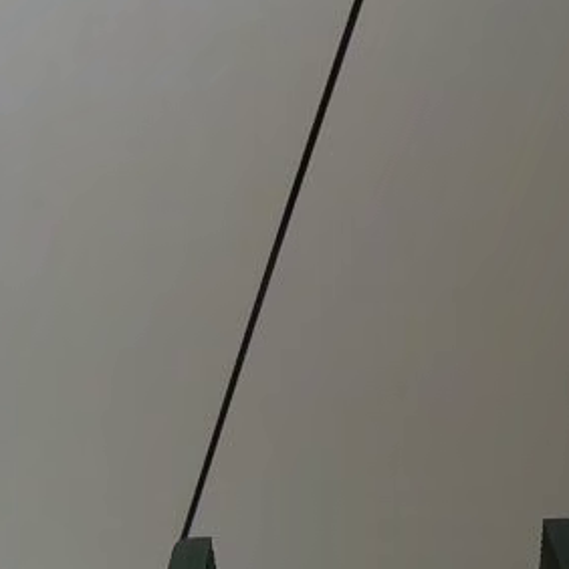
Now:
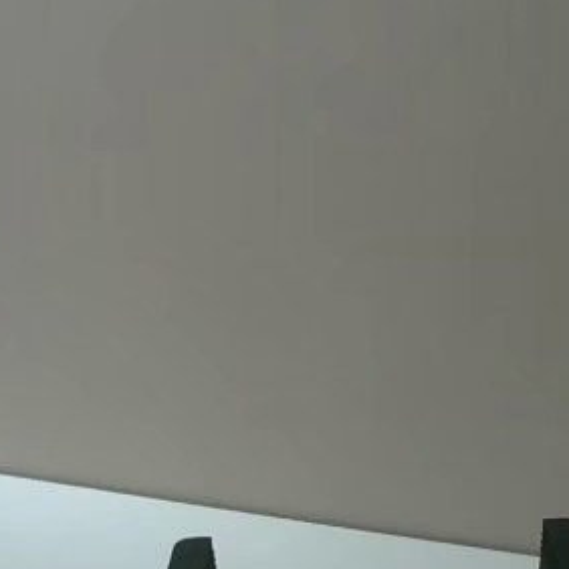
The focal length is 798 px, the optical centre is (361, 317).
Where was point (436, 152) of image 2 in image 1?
[19, 409]
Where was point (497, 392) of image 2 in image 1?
out of view
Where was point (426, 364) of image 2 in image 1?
out of view
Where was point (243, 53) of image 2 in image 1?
out of view
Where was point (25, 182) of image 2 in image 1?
out of view
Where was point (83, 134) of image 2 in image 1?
out of view
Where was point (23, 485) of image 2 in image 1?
out of view
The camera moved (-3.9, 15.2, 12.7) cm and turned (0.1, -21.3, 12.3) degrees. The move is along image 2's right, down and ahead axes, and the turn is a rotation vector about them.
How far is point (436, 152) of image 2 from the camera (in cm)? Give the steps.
Match in image 1: (19, 409)
Lens distortion: small
Corrected for the turn = (19, 409) rotated by (-0.1, 21.3, -12.3) degrees = (357, 438)
Shift in y = 438 - 152 = 286 px
Pixels from centre = 438 - 317 = 121 px
Depth = (focal length * move down - pixels from centre * move ahead) / shift = (798 * 15.2 - 121 * 12.7) / 286 = (12129.6 - 1536.7) / 286 = 10592.9 / 286 = 37.0 cm
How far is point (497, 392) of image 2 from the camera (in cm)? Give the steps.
Match in image 1: out of view, so can't triangulate
Depth: about 40.4 cm
